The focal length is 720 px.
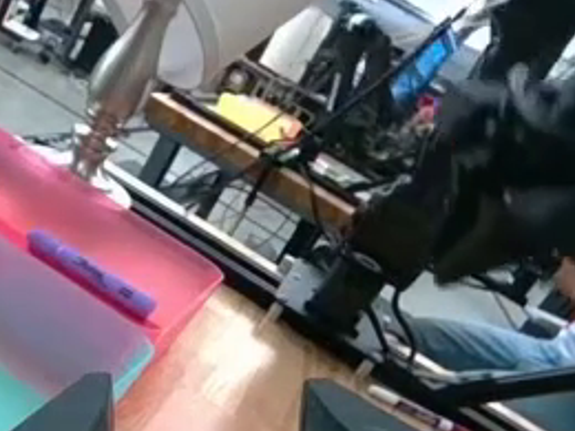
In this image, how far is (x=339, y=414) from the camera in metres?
0.093

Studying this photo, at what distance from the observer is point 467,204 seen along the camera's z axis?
55.3 cm

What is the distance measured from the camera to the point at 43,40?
4.772m

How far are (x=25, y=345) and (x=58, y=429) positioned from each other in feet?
1.115

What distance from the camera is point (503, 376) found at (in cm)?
76.1

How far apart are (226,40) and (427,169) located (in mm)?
237

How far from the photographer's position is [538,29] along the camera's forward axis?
2.293 ft

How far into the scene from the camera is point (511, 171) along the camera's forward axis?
512mm

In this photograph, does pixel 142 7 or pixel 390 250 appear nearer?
pixel 142 7

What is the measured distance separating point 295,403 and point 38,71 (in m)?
4.976

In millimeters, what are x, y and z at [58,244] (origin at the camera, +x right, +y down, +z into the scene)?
(-185, 22, 559)

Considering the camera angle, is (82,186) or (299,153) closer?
(82,186)

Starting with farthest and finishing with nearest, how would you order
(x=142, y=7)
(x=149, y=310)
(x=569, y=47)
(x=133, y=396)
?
1. (x=569, y=47)
2. (x=142, y=7)
3. (x=149, y=310)
4. (x=133, y=396)

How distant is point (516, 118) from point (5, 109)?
12.933 feet

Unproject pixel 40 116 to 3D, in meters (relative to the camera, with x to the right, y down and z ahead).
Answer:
(-1.467, -0.598, 4.158)

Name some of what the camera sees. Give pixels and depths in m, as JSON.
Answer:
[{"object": "purple marker", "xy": [96, 270], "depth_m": 0.556}]

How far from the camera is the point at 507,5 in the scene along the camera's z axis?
2.288ft

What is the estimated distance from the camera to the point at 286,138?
208.0cm
